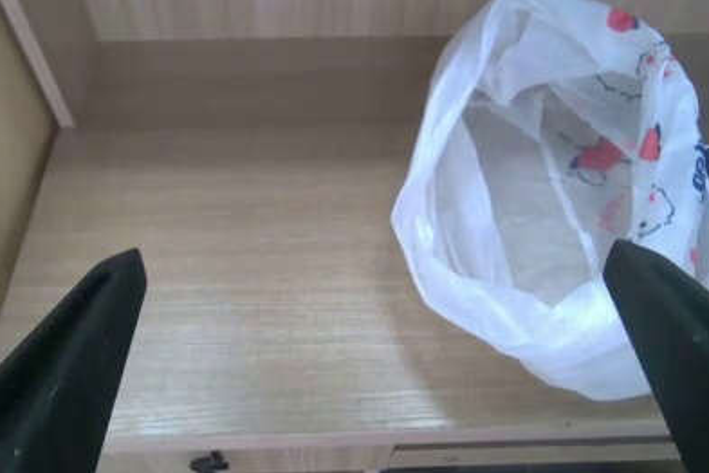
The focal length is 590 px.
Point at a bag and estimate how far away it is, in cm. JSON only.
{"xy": [556, 163], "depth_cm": 57.2}
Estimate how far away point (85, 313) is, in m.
0.107
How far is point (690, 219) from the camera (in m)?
0.410
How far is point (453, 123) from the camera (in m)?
0.476
